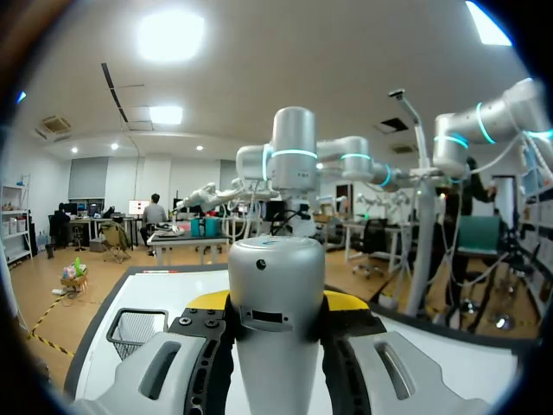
Which has more distance from the camera: the spot at pixel x=332, y=66 or the spot at pixel x=151, y=120? the spot at pixel x=151, y=120
What depth does the camera see the spot at pixel x=381, y=79 at? ~1.54 meters
Estimate the distance that separates the spot at pixel x=332, y=66 and the spot at pixel x=411, y=161. ~3.83 meters
How far off is the spot at pixel x=411, y=161 from whoever took this picture? ~3.92 meters
distance from the spot at pixel x=151, y=120 to the spot at pixel x=308, y=159? ~3.56 meters
